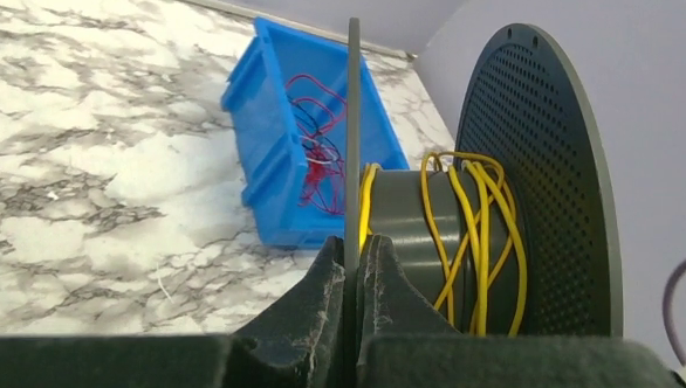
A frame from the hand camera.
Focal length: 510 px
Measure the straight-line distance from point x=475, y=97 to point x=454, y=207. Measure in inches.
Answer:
2.3 in.
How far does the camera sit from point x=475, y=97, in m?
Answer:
0.208 m.
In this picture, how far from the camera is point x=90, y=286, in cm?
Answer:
42.1 cm.
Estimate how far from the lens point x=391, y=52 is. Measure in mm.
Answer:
962 mm.
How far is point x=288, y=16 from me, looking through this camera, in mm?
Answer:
820 mm.
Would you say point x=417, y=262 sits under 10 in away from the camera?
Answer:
Yes.
